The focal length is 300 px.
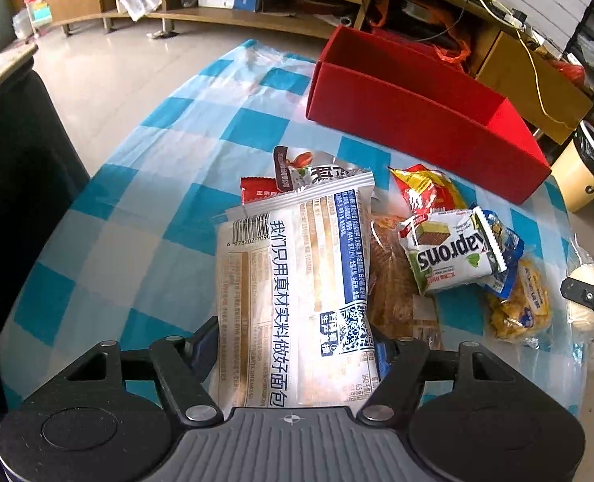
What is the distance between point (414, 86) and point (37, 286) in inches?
20.12

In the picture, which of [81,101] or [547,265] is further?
[81,101]

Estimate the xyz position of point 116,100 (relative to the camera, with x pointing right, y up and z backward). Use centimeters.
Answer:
(-51.5, 41.1, -68.3)

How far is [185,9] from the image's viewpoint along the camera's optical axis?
79.6 cm

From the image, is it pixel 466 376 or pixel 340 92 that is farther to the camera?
pixel 340 92

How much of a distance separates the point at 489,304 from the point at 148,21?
5.116ft

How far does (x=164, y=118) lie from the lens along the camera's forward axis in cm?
27.1

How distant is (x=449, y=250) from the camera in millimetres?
193

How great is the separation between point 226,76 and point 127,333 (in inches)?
12.06

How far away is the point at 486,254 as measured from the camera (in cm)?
18.6

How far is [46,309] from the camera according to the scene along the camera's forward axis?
0.167 metres

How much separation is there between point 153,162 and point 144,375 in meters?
0.210

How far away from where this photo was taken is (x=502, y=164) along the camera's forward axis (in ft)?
0.865

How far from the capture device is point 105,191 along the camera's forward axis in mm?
221

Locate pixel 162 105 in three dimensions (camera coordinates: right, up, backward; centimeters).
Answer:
(-14.6, 15.1, -28.3)

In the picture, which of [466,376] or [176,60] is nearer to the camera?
[466,376]

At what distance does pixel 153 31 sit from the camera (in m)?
0.905
